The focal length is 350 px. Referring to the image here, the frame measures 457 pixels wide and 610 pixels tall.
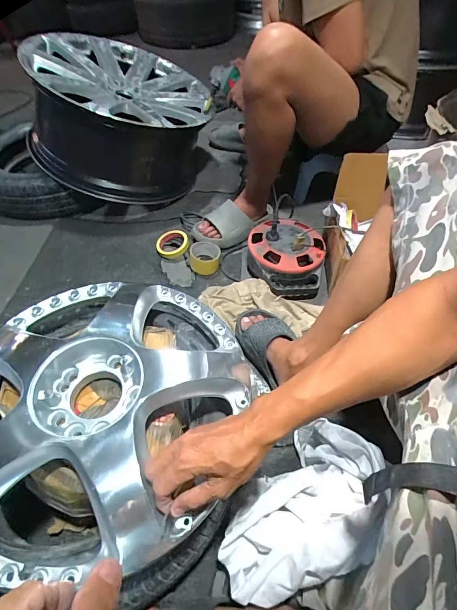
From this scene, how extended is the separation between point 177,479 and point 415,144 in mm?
1657

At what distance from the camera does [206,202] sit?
1.207 m

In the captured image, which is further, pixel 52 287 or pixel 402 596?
pixel 52 287

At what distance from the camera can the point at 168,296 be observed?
2.073ft

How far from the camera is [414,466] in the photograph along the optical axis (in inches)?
11.80

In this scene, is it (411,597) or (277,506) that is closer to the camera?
(411,597)

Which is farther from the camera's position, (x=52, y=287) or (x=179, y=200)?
(x=179, y=200)

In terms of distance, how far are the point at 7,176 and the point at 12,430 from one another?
0.964 m

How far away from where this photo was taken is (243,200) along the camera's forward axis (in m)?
1.038

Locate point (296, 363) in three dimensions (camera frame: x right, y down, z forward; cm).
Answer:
(12.6, 10.8, 64.5)

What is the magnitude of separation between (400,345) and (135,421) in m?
0.319

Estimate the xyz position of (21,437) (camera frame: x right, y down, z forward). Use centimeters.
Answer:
(-25.7, 16.4, 43.5)

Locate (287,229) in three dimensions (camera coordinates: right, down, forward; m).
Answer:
(0.163, -0.207, 0.962)

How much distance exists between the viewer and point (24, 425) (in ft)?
1.444

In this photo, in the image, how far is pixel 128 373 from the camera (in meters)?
0.523

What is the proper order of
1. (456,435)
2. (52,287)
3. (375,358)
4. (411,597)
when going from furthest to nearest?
(52,287), (375,358), (456,435), (411,597)

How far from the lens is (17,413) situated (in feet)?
1.451

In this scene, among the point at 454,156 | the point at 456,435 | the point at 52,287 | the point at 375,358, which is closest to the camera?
the point at 456,435

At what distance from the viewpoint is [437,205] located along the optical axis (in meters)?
0.431

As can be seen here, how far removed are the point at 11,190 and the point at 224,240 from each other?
67.0cm

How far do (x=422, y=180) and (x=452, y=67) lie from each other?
1291 millimetres

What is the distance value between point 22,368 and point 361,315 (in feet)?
1.657

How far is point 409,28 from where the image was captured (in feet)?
2.867
